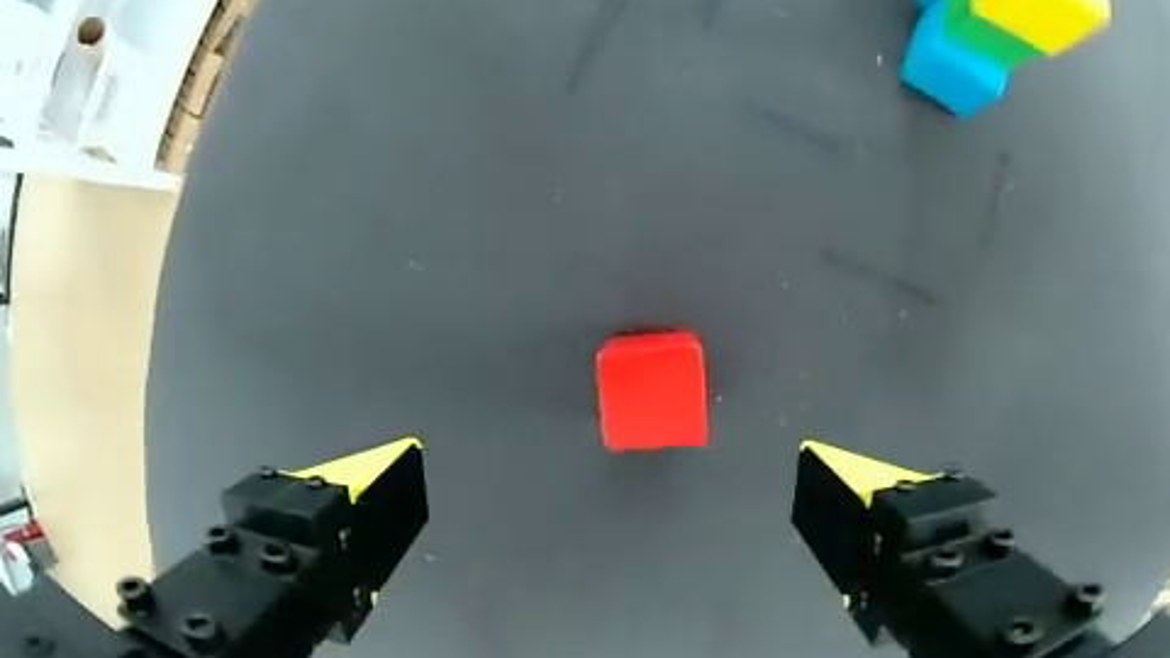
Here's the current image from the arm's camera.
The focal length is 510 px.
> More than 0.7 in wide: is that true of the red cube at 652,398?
Yes.
